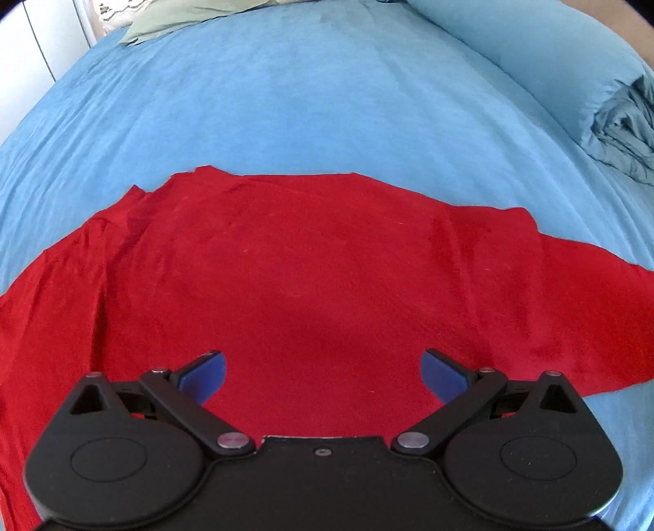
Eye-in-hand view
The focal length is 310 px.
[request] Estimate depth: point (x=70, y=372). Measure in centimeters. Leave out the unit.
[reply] 16.6
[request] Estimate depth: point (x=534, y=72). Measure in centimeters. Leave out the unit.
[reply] 27.0
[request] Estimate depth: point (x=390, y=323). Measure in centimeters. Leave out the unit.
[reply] 18.2
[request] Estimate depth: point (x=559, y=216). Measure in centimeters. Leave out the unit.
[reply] 21.8
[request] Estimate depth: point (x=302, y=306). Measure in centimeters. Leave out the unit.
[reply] 18.9
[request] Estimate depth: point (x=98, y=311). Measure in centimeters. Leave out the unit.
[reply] 18.9
